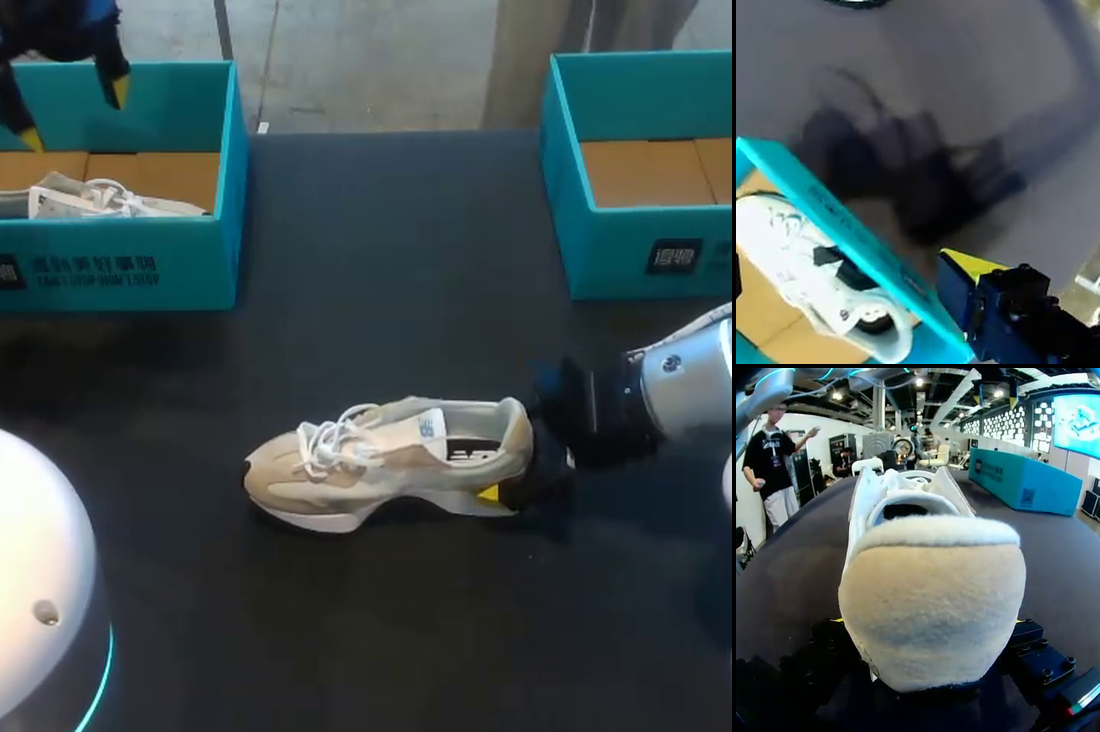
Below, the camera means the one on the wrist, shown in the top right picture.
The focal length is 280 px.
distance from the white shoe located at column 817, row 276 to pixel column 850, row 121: 209 millimeters
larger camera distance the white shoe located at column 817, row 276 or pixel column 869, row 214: pixel column 869, row 214
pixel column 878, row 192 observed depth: 390 millimeters
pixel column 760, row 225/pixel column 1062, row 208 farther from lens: pixel column 1062, row 208
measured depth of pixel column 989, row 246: 448 millimeters
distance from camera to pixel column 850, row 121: 368 millimeters
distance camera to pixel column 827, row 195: 350 millimeters
